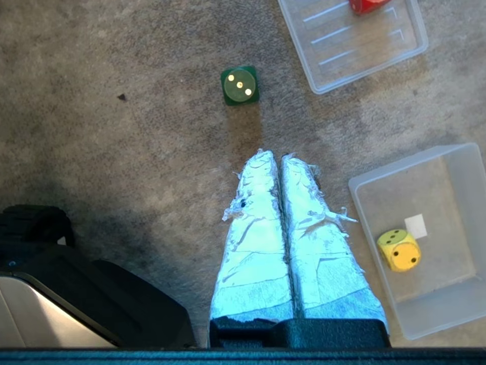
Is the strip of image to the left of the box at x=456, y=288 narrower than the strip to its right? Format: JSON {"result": "no"}
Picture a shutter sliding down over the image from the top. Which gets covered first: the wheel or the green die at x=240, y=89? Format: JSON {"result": "the green die"}
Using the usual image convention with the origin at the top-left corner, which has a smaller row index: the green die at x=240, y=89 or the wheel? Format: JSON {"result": "the green die"}
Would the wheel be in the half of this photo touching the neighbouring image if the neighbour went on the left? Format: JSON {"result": "yes"}
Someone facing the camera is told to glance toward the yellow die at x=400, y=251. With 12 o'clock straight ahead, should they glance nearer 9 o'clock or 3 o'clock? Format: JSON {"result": "9 o'clock"}
